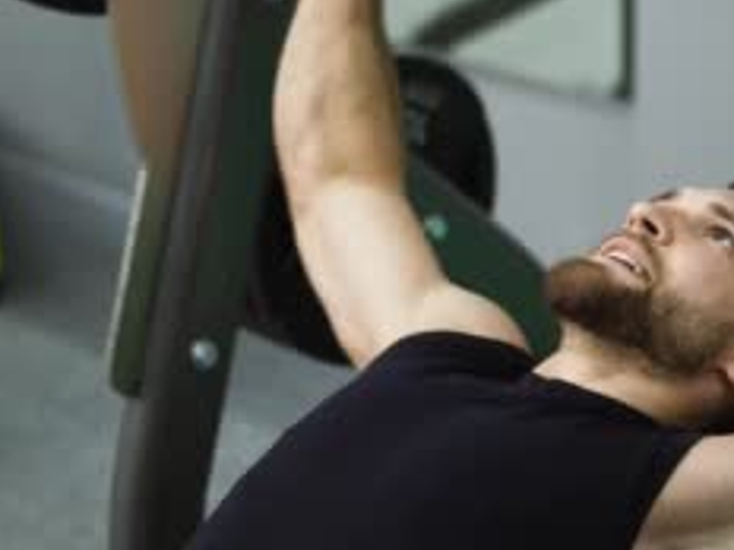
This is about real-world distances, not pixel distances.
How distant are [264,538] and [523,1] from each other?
2657mm

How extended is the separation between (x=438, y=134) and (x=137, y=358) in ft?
1.34

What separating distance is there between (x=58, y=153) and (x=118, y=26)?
1776 millimetres

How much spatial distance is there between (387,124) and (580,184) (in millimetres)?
1084

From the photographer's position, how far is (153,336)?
2.14 meters

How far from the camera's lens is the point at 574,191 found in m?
3.00

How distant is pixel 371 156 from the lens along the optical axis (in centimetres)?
193

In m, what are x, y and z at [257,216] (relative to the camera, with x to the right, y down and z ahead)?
(-0.11, -0.06, 2.13)

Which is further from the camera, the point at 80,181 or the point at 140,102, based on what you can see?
the point at 80,181

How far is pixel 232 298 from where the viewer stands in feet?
7.00

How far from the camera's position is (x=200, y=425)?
2.15 m

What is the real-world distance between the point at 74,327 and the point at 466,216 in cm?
144

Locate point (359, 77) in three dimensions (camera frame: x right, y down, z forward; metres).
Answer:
(-0.01, -0.18, 1.94)

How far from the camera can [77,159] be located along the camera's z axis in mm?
3758

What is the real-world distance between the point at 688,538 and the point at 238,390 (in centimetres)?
175

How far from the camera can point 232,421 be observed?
122 inches

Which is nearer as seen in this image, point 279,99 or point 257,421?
point 279,99

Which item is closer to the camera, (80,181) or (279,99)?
(279,99)

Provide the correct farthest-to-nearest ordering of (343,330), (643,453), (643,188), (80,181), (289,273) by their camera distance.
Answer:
(80,181), (643,188), (289,273), (343,330), (643,453)

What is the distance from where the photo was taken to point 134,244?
7.03 feet

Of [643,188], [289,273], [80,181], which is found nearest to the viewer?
[289,273]

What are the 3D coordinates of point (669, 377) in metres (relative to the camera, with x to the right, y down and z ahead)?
(0.23, 0.08, 1.68)

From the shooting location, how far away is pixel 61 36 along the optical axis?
3.71m
